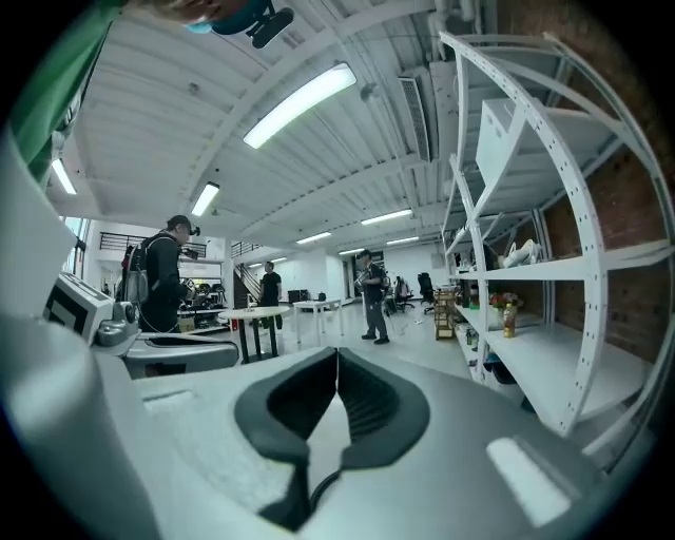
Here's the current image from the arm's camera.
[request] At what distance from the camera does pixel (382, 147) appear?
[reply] 1.95 m
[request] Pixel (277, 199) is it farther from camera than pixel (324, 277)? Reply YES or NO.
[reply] NO
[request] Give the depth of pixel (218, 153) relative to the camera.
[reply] 1.59 m
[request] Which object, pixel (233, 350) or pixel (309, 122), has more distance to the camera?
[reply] pixel (309, 122)
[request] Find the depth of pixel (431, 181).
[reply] 2.79 m
